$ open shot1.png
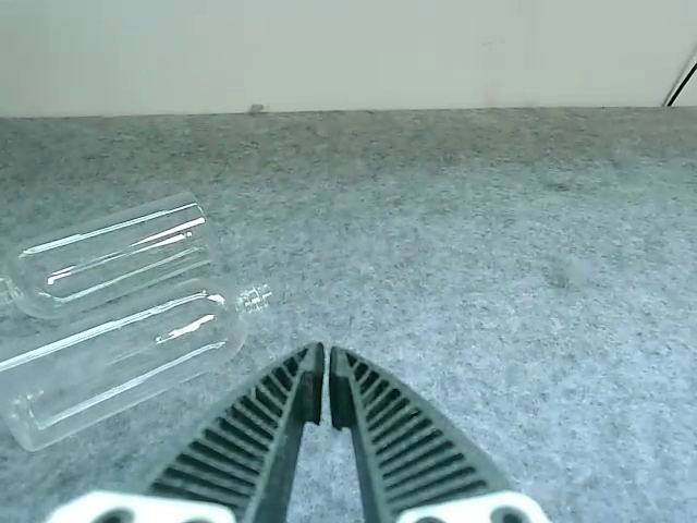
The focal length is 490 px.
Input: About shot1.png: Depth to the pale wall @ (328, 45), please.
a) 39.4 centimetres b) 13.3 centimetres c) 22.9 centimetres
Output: a
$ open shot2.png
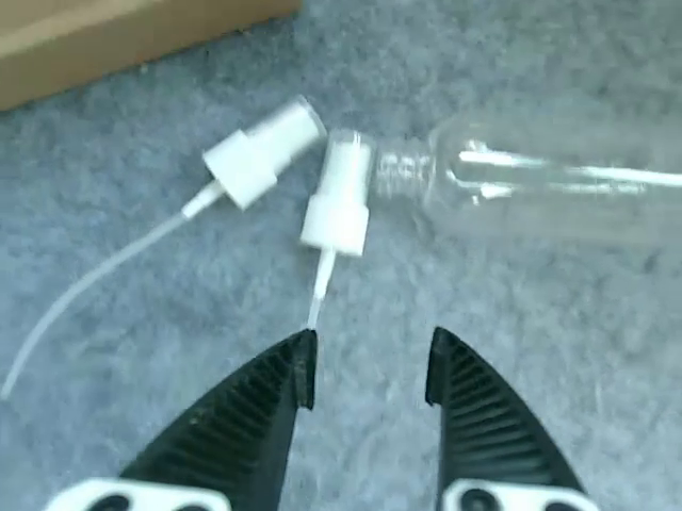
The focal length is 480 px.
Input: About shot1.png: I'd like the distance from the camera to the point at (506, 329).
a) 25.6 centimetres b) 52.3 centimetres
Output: a
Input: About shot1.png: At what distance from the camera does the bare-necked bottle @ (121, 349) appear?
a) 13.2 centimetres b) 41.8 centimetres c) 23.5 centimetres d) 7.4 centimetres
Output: c
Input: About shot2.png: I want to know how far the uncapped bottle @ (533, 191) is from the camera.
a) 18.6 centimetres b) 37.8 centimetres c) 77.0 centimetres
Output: a
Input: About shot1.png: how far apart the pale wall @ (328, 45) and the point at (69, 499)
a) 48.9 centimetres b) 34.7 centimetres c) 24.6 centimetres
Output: b
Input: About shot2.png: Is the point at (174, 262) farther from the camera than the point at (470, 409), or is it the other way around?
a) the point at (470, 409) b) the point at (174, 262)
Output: b
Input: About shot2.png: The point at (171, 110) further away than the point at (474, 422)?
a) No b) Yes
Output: b
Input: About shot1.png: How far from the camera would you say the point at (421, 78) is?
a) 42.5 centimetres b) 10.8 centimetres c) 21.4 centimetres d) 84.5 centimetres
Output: a
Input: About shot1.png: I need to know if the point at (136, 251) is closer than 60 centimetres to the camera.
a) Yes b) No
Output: a
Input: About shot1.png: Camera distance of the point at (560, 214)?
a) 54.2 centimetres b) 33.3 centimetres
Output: b
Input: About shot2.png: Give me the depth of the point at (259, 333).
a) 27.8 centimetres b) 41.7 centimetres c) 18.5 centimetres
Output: c
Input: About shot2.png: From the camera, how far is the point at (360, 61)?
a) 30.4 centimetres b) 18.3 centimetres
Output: b
